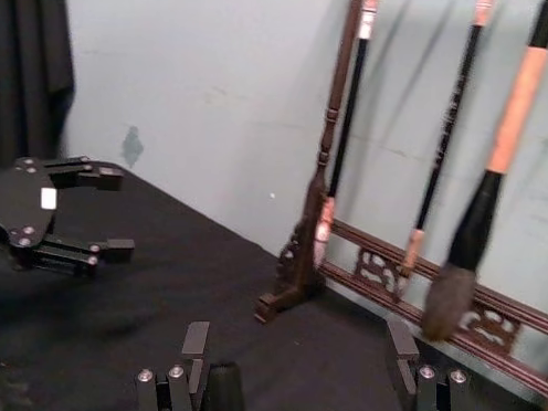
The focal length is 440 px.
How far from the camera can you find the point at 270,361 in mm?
376

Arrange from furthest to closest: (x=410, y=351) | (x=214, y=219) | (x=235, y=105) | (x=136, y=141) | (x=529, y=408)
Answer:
1. (x=136, y=141)
2. (x=214, y=219)
3. (x=235, y=105)
4. (x=529, y=408)
5. (x=410, y=351)

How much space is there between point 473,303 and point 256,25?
0.382 meters

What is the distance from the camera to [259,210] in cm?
56.2

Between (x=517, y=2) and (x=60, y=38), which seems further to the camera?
(x=60, y=38)

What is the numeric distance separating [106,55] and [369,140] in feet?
1.798

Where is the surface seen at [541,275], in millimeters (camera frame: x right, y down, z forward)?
(218, 57, 350)

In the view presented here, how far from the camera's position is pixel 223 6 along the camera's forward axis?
54.5cm

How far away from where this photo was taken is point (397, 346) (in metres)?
0.150

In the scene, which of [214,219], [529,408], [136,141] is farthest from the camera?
[136,141]

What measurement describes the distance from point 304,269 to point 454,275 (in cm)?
15.7

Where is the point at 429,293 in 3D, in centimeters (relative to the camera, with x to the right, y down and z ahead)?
(11.8, 6.7, 32.9)

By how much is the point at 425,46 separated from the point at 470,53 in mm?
96

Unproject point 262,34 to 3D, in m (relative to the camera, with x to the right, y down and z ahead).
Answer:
(-0.014, -0.202, 0.510)

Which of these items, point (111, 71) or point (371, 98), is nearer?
point (371, 98)

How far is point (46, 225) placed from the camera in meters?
0.294

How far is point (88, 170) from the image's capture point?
349mm

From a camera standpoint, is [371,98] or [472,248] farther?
[371,98]

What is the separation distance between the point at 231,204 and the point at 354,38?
0.304 meters

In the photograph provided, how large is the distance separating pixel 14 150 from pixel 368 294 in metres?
0.790

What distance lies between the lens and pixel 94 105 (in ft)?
2.702

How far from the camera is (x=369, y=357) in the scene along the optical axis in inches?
15.71

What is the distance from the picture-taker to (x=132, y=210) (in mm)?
618
